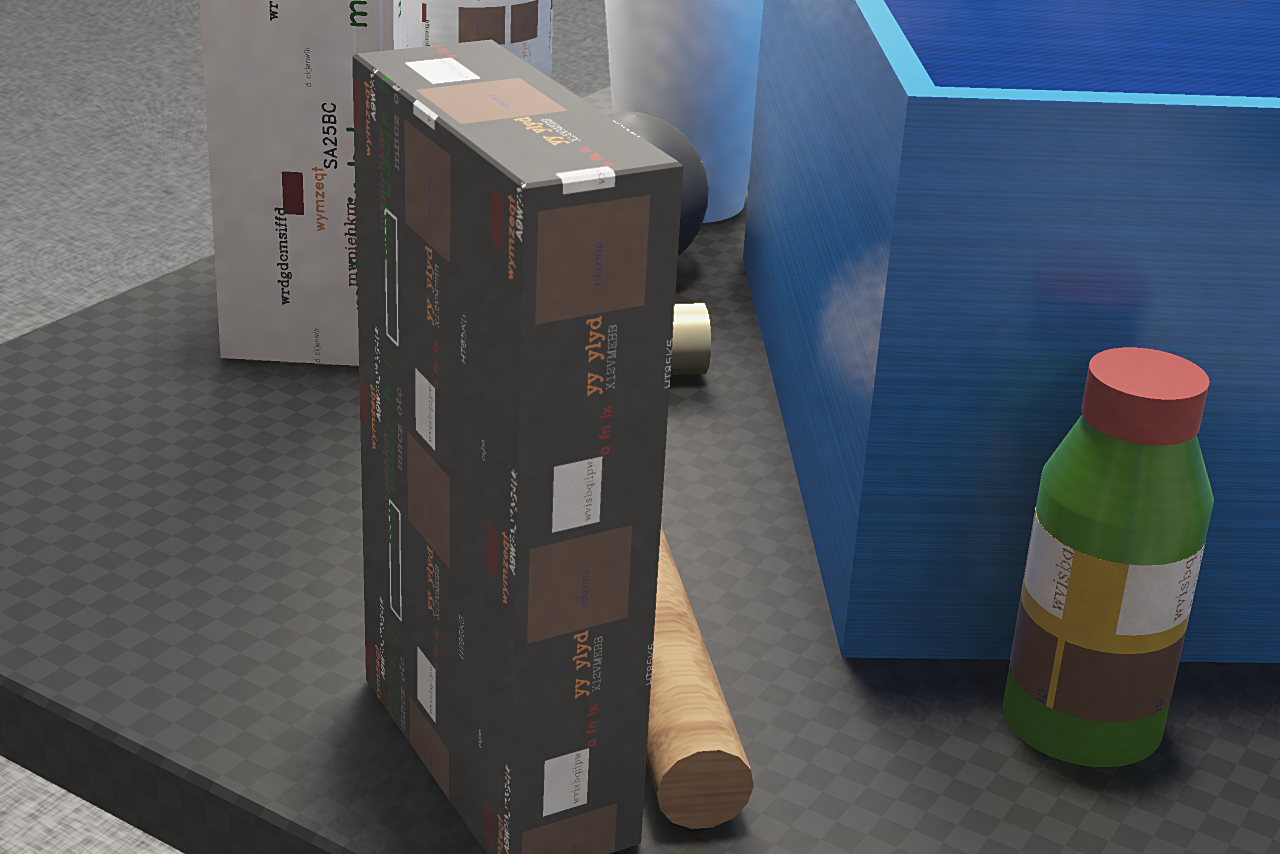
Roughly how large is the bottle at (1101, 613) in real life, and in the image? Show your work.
True size ≈ 11.4 cm
Opposite edges: (1072, 762), (1155, 350)
Size in pixels = sqrt((1155 - 1072)^2 + (762 - 350)^2) = 420 px
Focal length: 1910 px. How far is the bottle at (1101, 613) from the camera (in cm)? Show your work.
Distance from the camera = focal length * true size / size in pixels = 1910 * 11.4 / 420 = 51.8 cm
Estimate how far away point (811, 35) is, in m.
0.639
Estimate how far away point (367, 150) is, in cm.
45.3
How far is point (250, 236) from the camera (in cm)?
68.6
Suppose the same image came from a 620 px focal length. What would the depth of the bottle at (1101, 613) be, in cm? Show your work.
Distance from the camera = focal length * true size / size in pixels = 620 * 11.4 / 420 = 16.8 cm
